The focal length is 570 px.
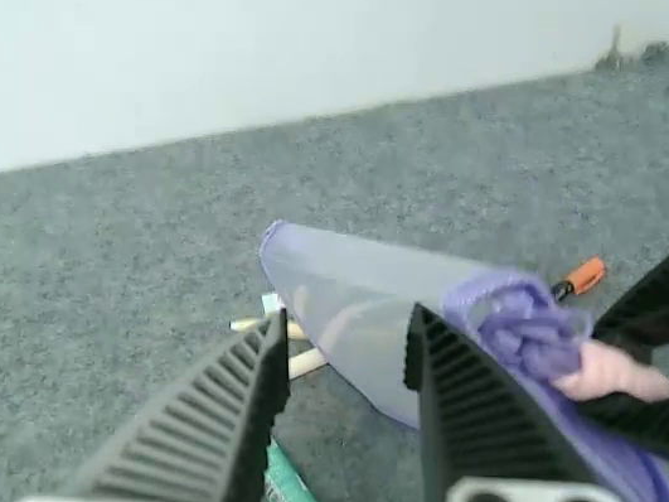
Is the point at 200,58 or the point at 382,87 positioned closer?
the point at 200,58

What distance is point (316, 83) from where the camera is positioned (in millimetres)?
551

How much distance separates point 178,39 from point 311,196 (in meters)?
0.170

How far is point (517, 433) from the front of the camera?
91 millimetres

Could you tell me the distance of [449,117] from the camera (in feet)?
1.935

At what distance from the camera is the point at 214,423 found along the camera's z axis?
3.64 inches

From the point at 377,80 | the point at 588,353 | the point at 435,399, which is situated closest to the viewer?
the point at 435,399

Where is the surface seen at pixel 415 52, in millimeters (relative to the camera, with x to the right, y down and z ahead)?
(82, -202, 574)

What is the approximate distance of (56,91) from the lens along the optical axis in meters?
0.457

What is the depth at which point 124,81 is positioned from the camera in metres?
0.474

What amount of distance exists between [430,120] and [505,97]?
105 mm

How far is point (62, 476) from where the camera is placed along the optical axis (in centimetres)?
31.0

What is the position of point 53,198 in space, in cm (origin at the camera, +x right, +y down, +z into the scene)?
(-22.7, -4.2, 46.2)

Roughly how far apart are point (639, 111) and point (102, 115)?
21.81 inches

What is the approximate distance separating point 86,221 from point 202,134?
0.143 metres

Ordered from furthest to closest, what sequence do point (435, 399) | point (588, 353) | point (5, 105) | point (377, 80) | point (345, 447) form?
1. point (377, 80)
2. point (5, 105)
3. point (345, 447)
4. point (588, 353)
5. point (435, 399)

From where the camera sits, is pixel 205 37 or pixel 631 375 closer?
pixel 631 375

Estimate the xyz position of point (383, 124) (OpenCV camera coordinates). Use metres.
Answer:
(0.050, -0.128, 0.571)

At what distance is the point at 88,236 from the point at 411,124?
0.322m

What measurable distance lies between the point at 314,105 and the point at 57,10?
0.238 metres

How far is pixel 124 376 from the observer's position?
13.95 inches

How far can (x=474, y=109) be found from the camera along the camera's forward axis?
0.605 m
